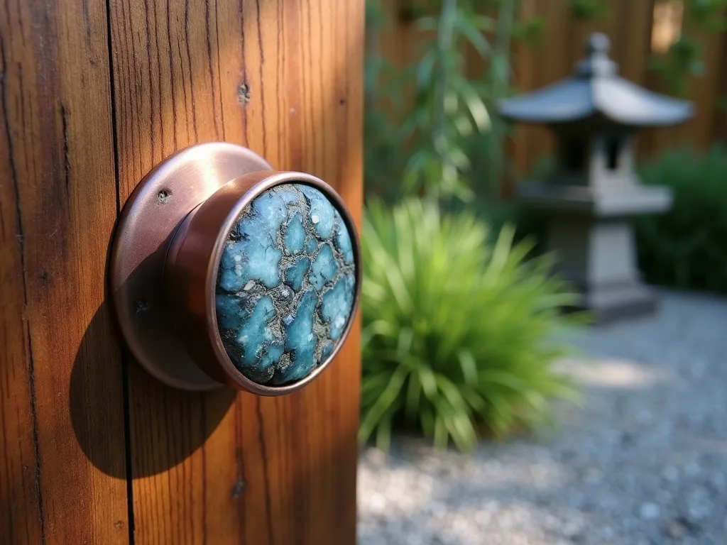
### If you measured the brushed copper backplate with a tape, what would you get along its longest side? Answer in millimetres.
63 mm.

### What's the depth of the door knob at (x=233, y=273) in this frame? Answer in millimetres.
282 mm.

### Measure the width of the door knob at (x=233, y=273) from the image. Answer in millimetres.
71 mm.

